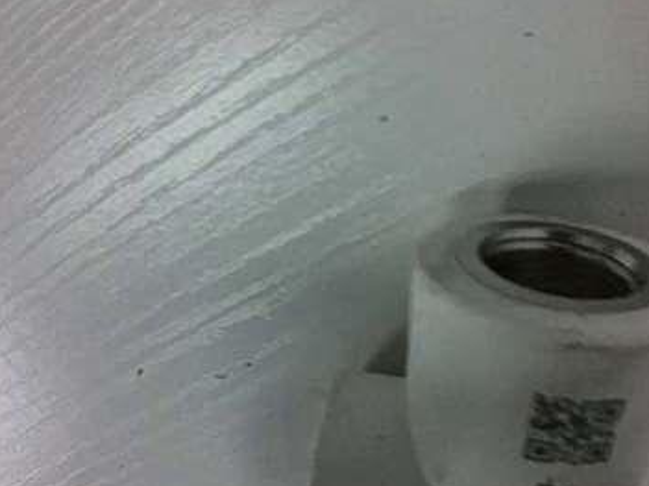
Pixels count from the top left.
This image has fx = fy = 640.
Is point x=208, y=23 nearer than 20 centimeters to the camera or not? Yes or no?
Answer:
yes
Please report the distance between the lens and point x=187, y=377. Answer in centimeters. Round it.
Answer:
11 centimeters
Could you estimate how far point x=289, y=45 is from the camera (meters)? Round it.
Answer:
0.09 meters
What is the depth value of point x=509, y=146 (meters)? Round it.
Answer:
0.09 meters
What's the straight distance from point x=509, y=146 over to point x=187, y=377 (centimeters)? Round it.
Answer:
7 centimeters
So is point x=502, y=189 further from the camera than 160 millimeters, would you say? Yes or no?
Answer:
no
